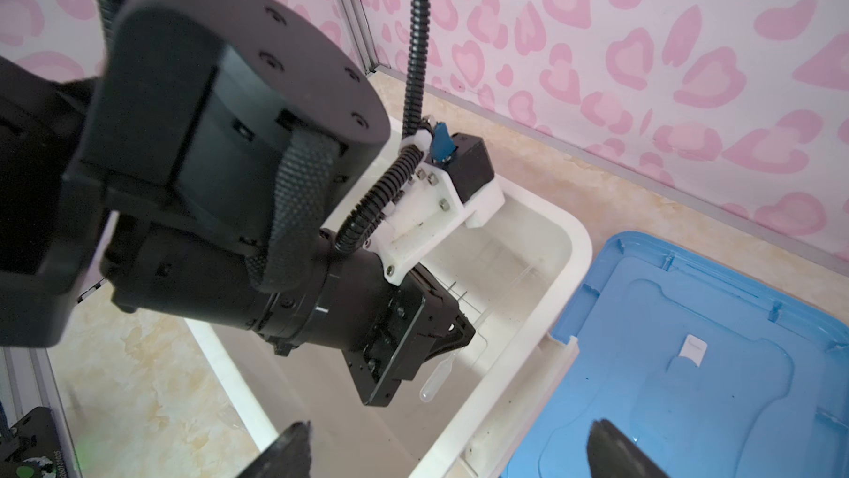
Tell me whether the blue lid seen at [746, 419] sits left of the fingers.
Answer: no
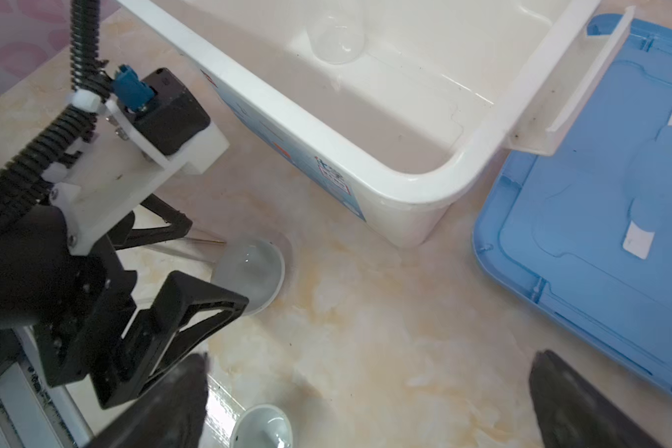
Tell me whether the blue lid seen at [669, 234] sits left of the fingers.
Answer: no
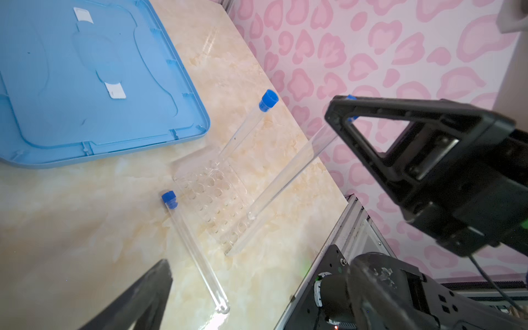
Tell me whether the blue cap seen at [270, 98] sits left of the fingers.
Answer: no
